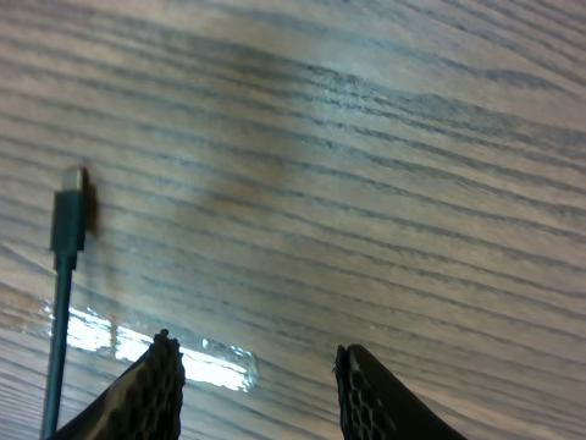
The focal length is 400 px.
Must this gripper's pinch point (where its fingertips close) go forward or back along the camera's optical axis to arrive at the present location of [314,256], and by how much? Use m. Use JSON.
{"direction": "forward", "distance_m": 0.049}

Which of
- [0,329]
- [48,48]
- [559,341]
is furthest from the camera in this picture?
[559,341]

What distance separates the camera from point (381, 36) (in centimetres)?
12.7

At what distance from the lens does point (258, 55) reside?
12.5 cm

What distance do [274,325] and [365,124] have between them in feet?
0.262

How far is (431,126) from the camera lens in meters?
0.136

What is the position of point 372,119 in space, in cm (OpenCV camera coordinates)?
(2.6, -3.4, 13.4)

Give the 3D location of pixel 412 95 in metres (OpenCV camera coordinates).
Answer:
(0.039, -0.041, 0.133)

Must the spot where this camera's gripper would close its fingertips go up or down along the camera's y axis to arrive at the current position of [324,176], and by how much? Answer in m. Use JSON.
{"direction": "up", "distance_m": 0.049}

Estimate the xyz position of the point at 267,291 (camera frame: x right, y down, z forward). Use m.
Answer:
(-0.009, 0.026, 0.146)

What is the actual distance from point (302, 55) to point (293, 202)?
0.157ft

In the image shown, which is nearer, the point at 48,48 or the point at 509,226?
the point at 48,48

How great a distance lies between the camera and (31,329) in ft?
0.463

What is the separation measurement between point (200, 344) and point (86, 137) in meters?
0.085

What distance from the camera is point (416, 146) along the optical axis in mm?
137

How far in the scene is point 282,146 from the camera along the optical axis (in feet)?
0.437

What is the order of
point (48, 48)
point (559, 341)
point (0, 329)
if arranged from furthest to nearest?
point (559, 341), point (0, 329), point (48, 48)

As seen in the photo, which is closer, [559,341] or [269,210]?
[269,210]

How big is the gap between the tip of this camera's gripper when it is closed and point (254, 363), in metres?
0.063

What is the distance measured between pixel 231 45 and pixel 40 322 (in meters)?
0.120

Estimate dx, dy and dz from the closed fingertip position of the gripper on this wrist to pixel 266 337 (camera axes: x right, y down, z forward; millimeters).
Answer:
(-4, 10, 56)

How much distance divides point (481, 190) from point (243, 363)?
10.9 centimetres

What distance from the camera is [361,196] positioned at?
0.460ft

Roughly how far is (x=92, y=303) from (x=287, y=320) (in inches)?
2.85

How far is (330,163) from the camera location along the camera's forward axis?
5.36 inches

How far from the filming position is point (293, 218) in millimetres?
140

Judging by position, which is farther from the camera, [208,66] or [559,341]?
[559,341]
